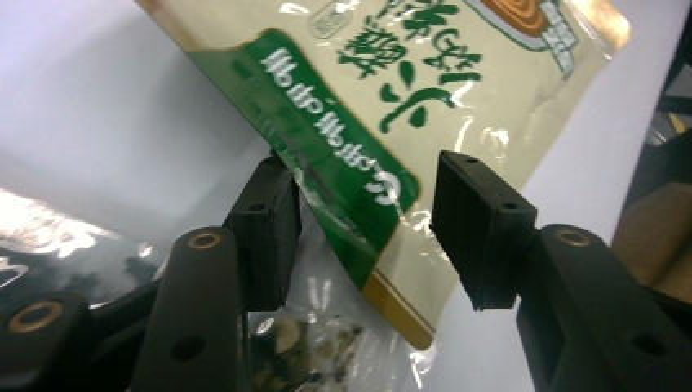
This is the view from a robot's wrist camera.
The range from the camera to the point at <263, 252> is 8 cm.
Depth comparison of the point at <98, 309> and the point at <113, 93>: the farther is the point at <113, 93>.
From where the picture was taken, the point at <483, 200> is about 8 cm away.
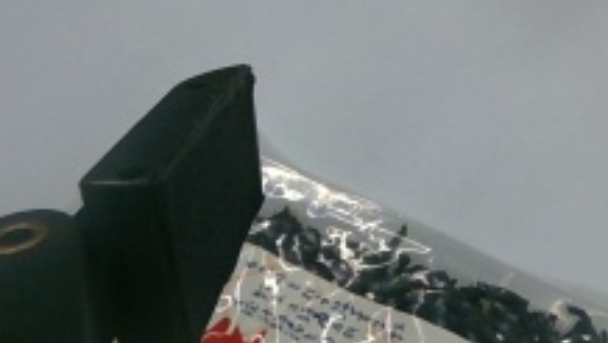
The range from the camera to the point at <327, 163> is 27 cm.
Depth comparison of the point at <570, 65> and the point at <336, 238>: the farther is the point at <570, 65>.
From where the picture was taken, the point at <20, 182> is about 27 cm away.
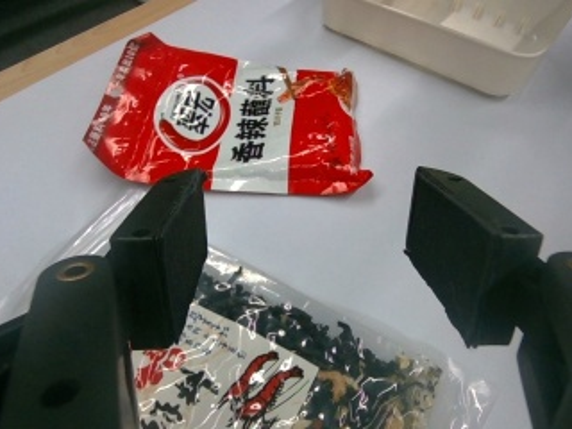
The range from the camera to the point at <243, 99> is 35 cm.
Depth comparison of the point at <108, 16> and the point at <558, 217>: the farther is the point at <108, 16>.
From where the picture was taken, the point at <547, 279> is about 7 cm away.
